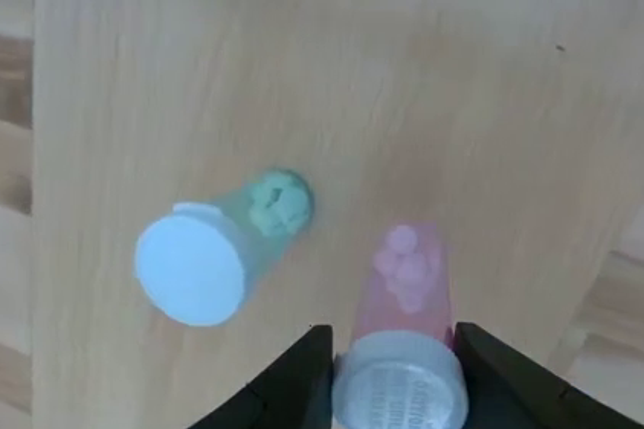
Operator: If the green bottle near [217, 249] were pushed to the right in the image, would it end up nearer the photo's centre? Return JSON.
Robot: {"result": "yes"}
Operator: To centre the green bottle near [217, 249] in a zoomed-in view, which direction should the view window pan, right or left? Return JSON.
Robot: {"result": "left"}
